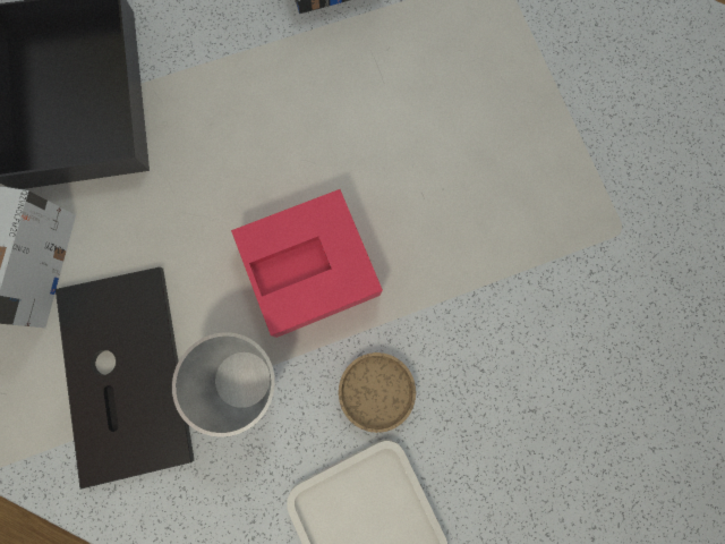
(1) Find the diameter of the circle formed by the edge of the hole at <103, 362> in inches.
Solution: approx. 0.9 inches
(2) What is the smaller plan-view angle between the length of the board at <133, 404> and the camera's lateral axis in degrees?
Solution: approx. 77 degrees
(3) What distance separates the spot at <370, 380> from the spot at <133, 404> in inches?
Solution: approx. 9.0 inches
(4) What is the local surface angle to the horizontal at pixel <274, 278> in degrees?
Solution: approx. 0 degrees
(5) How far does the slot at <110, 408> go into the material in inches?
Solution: approx. 0.3 inches
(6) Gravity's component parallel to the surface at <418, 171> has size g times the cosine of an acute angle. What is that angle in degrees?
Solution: approx. 90 degrees
